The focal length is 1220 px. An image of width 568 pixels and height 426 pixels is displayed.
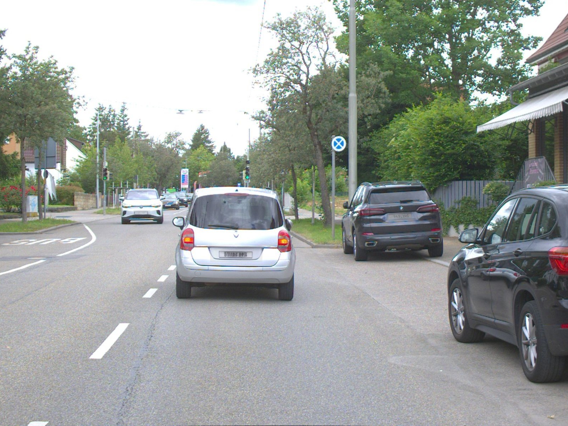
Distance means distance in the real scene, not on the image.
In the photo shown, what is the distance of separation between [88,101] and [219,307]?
39.1 meters

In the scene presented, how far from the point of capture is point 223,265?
16.0 meters

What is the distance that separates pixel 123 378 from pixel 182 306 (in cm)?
573

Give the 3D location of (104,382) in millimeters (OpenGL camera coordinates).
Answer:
(-1410, -1324, -9524)

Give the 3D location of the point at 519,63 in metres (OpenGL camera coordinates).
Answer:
(8.87, 5.59, -45.98)

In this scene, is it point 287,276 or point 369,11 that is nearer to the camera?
point 287,276

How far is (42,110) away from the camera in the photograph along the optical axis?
4697 cm

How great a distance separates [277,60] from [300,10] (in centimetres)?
249

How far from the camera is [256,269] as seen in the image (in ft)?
52.3

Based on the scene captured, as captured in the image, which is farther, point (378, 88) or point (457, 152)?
point (378, 88)

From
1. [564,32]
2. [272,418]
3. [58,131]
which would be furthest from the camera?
[564,32]

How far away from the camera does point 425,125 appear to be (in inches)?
1513

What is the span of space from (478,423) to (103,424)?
2447 millimetres

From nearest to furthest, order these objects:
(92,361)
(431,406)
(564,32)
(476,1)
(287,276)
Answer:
1. (431,406)
2. (92,361)
3. (287,276)
4. (476,1)
5. (564,32)

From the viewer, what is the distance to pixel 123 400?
347 inches

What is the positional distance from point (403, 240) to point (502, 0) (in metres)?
22.7

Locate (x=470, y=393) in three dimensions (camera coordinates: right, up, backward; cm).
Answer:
(142, -137, -927)

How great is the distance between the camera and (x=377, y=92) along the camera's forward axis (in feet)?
139

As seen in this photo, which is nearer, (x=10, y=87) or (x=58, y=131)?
(x=10, y=87)

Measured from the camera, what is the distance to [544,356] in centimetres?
988

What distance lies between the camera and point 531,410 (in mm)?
8772

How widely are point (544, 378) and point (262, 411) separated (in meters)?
2.49

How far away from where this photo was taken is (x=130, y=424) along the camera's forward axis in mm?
7901
